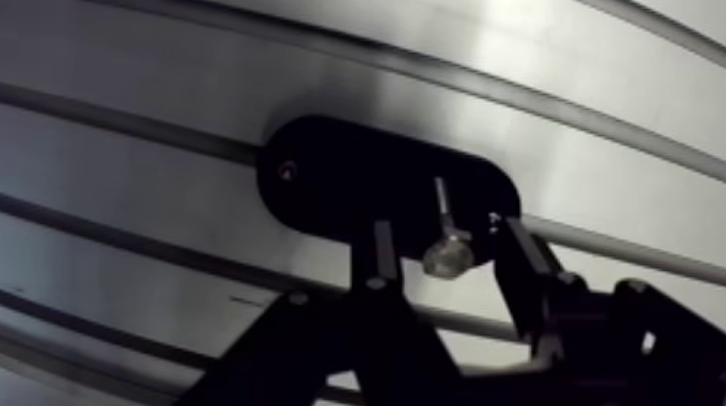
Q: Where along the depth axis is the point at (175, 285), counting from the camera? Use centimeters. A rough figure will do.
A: ~23 cm
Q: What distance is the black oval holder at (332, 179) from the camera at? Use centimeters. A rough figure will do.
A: ~21 cm
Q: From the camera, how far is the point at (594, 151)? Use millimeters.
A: ~222 mm
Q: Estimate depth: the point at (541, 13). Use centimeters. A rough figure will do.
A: ~20 cm
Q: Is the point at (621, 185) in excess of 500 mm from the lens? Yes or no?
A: no
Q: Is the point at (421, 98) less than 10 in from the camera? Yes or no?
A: yes
